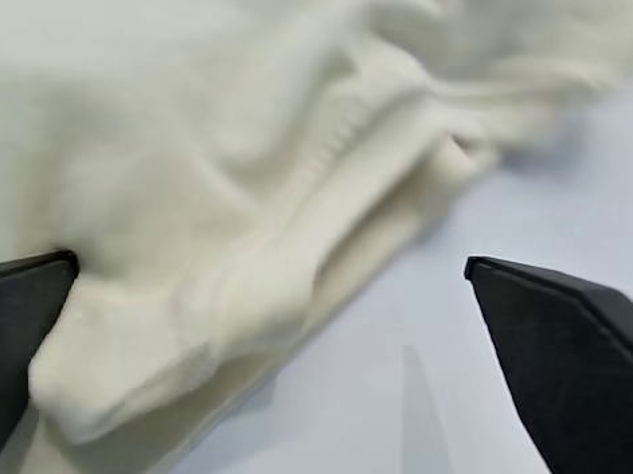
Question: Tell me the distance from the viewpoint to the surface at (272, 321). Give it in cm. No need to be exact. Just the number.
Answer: 8

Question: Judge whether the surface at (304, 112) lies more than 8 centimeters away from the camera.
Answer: Yes

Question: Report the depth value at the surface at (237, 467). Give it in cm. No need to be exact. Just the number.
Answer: 9

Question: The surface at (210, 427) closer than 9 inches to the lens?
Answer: Yes

